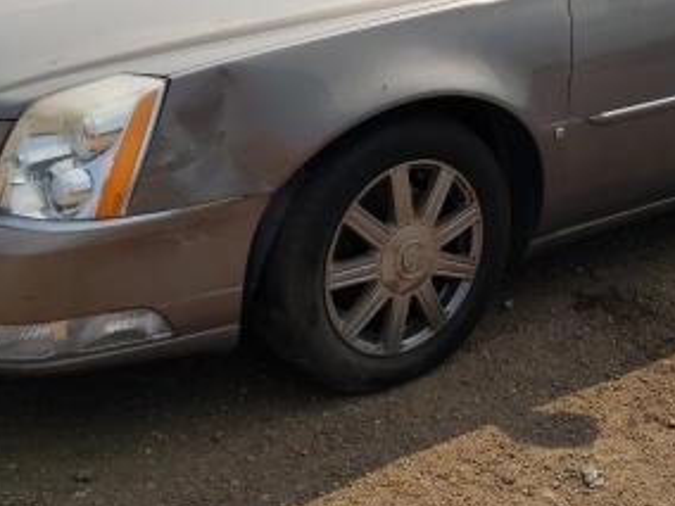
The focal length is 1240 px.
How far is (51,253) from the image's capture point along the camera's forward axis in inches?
108

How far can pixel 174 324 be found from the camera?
116 inches

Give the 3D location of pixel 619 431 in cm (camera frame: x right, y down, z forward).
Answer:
(73, 46, 320)

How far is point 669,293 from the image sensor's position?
3.95 m

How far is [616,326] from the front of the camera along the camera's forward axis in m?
3.74

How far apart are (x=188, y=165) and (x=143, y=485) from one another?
75 cm

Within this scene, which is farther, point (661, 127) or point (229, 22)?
point (661, 127)

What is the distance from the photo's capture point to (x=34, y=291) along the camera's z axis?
2.77 m

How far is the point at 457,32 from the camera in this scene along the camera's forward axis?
3173mm

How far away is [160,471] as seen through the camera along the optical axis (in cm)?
302

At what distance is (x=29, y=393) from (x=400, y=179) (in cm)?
111

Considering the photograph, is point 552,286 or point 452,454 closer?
point 452,454

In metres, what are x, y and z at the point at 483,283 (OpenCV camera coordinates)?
(0.41, 0.09, 3.44)

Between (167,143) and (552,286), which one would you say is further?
(552,286)

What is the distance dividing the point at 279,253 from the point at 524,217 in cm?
86

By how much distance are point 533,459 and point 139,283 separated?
1.05m

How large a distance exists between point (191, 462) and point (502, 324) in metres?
1.12

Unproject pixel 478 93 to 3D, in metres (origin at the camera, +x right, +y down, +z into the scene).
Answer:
(0.37, -0.41, 3.19)

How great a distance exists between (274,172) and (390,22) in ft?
1.67

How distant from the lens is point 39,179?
278cm

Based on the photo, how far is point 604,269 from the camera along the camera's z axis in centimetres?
412
